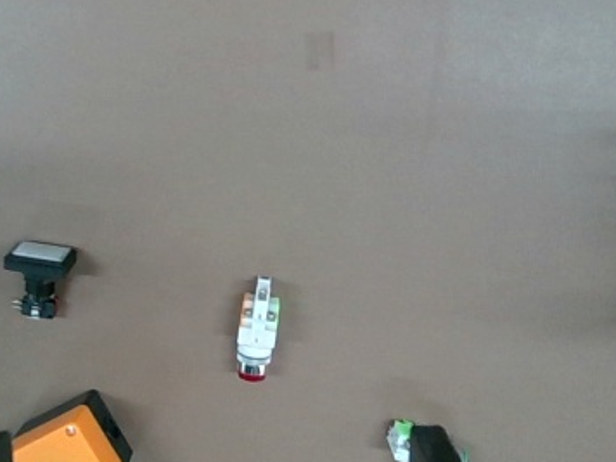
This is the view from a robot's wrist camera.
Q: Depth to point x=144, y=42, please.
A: 20.6 in.
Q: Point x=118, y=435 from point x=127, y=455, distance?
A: 0.8 in.
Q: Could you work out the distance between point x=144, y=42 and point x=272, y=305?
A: 9.3 in.
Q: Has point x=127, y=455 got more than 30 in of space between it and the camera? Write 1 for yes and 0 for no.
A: 0
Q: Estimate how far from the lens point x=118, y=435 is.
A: 22.9 in.
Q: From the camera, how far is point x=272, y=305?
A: 21.6 in.
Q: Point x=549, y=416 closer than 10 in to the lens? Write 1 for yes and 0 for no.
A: 0
